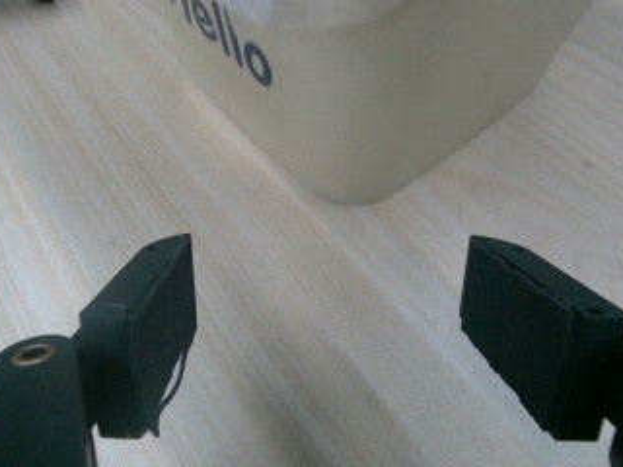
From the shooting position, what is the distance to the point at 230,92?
16.8cm

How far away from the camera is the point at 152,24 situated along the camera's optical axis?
0.230 meters

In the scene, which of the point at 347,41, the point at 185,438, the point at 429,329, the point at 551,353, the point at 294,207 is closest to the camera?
the point at 551,353

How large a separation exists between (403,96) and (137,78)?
147mm

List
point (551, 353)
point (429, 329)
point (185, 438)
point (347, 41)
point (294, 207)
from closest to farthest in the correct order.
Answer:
1. point (551, 353)
2. point (347, 41)
3. point (185, 438)
4. point (429, 329)
5. point (294, 207)

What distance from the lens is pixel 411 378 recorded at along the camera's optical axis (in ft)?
0.450

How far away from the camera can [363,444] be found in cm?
12.7

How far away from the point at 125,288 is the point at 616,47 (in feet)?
0.871

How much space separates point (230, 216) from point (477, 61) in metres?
0.102

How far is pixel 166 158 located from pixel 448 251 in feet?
0.402

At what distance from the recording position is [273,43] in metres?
0.118

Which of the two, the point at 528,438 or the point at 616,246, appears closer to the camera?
the point at 528,438

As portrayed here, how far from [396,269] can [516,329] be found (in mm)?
76

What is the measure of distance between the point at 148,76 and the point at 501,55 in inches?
6.26

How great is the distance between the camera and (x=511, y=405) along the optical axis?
13.4 cm

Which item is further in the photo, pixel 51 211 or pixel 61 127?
pixel 61 127

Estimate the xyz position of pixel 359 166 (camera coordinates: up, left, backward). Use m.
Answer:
(0.023, -0.016, -0.144)

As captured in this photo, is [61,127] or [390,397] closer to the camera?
[390,397]

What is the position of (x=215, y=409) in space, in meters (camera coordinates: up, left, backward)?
(-0.055, 0.030, -0.130)

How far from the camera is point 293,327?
144 millimetres

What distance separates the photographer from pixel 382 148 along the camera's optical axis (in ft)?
0.456

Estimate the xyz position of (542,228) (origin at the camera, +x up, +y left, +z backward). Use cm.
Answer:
(0.2, -8.9, -16.7)

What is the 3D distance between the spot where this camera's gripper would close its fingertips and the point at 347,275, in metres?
0.044

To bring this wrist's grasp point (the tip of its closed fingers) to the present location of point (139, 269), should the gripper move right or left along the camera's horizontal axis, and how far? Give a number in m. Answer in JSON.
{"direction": "left", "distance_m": 0.036}

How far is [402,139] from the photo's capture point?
0.457 feet

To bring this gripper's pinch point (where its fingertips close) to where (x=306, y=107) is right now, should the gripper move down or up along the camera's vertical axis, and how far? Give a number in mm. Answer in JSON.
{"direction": "up", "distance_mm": 45}

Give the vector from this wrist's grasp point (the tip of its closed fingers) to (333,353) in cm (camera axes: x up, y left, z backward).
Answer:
(-3.3, -0.4, -2.8)
